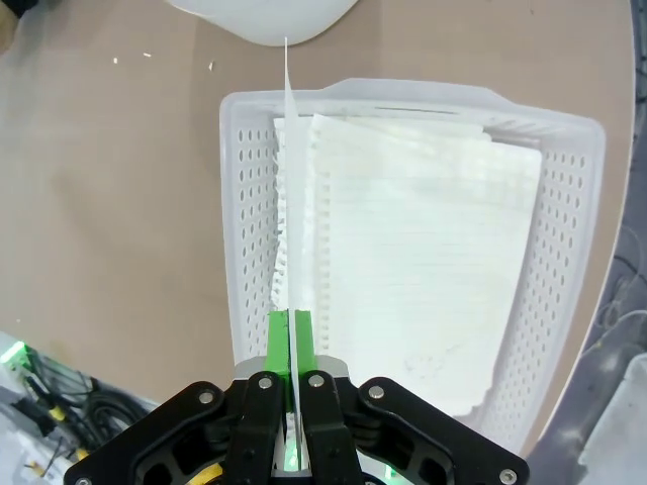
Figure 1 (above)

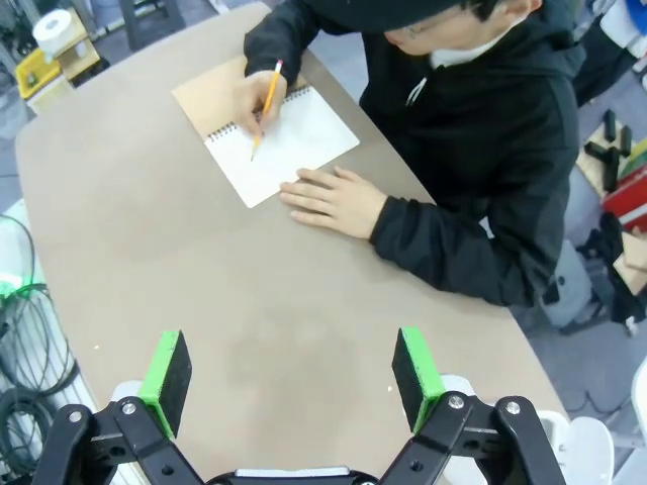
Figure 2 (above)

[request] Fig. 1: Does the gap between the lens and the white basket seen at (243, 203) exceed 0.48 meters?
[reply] no
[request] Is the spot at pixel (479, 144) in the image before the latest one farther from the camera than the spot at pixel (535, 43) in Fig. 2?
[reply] no
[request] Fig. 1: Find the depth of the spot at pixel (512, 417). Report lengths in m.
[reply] 0.232 meters
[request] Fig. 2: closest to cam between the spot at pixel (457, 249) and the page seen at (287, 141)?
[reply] the spot at pixel (457, 249)
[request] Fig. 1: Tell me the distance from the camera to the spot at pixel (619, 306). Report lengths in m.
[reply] 1.056 meters
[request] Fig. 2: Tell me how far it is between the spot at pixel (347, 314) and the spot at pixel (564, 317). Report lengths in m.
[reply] 0.941 meters
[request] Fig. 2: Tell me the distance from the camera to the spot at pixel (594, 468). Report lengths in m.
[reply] 0.261 meters
